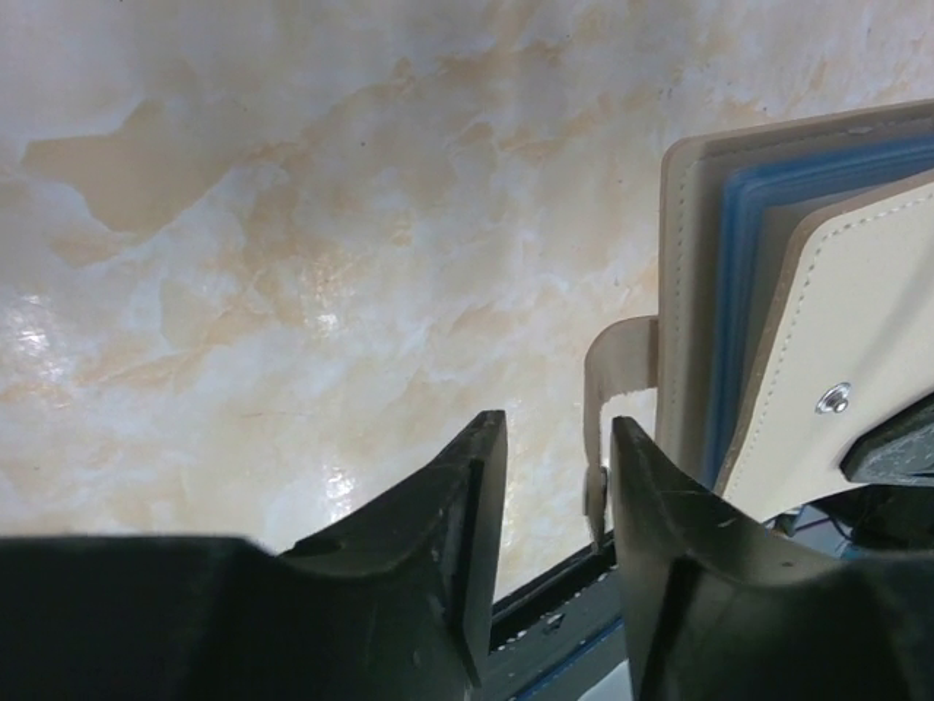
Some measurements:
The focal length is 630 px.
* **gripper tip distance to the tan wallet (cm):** 7.9
